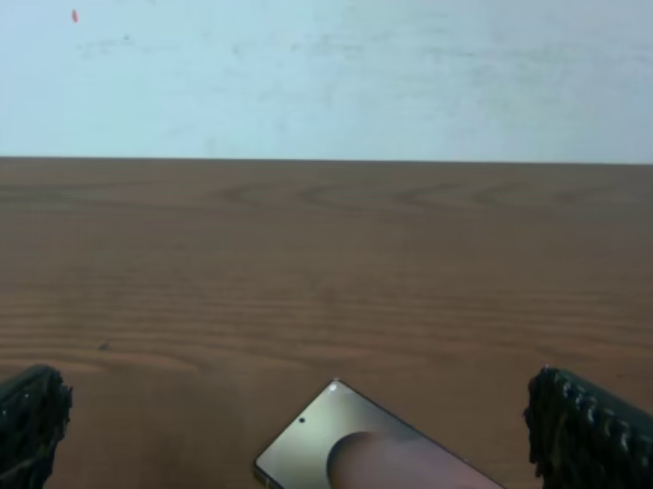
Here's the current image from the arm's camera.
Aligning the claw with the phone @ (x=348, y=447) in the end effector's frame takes 3 cm to the right and 15 cm down.
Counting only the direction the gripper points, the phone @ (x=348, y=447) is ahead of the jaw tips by 11 cm.
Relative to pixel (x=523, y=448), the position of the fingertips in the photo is higher.
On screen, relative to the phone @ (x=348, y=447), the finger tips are higher.
